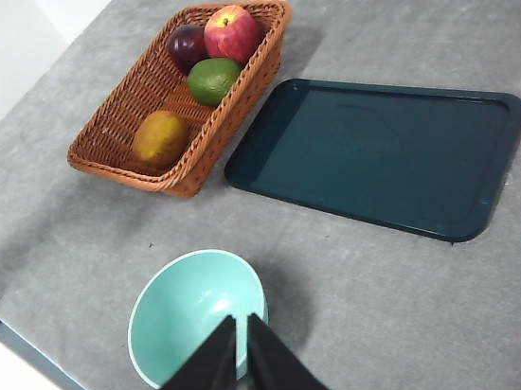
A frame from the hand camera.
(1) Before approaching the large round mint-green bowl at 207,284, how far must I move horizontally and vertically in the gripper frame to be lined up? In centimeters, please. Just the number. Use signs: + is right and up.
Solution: [-3.0, -12.1]
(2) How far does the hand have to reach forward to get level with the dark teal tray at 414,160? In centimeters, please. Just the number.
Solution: 29.2
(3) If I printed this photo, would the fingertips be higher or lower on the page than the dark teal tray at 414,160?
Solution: lower
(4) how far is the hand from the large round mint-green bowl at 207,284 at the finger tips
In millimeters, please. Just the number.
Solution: 273
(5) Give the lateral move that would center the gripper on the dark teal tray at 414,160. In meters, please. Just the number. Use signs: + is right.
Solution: 0.163
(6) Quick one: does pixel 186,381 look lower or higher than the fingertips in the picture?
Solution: lower
